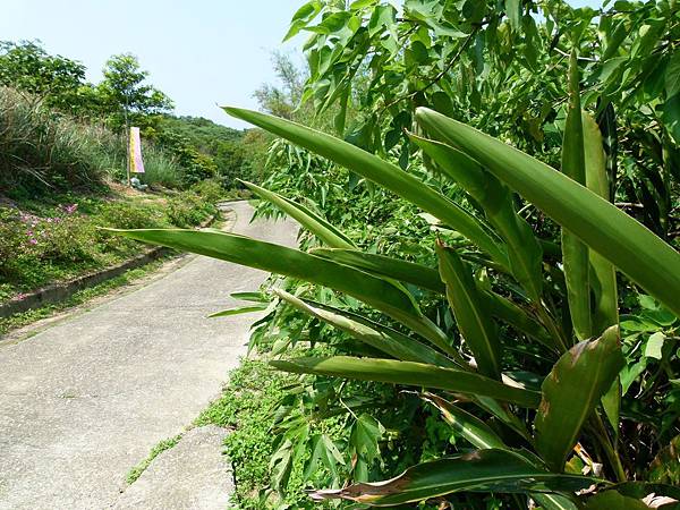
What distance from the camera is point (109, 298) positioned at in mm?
6766

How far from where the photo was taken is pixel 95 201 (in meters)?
11.5

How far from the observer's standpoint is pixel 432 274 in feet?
2.73

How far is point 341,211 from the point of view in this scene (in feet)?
7.64

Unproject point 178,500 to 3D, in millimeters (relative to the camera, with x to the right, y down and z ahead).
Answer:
(-686, 1042, 2213)

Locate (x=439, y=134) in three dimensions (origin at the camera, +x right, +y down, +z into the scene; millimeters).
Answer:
(110, -134, 578)

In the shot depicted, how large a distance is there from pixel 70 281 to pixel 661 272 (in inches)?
290

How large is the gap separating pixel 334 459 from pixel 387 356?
426 mm

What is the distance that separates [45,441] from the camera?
9.95 feet

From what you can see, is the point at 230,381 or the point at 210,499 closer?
the point at 210,499

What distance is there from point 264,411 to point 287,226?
9204 mm

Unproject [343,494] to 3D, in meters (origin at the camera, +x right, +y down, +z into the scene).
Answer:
(0.01, 0.32, 0.69)

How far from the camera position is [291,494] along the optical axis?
219 centimetres

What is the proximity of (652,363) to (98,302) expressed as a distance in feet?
21.7

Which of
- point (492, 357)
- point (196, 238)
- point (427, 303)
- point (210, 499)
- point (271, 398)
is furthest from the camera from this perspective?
point (271, 398)

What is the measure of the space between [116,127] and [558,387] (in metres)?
24.3

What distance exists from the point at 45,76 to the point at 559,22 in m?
24.0

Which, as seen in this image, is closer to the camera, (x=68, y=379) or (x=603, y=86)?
(x=603, y=86)

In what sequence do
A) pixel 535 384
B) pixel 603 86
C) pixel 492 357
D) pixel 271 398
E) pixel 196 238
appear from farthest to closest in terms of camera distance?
1. pixel 271 398
2. pixel 603 86
3. pixel 535 384
4. pixel 492 357
5. pixel 196 238

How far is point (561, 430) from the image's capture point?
656 mm

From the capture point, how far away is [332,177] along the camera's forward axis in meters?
2.53

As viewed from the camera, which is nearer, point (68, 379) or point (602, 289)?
point (602, 289)

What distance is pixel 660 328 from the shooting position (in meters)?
0.89
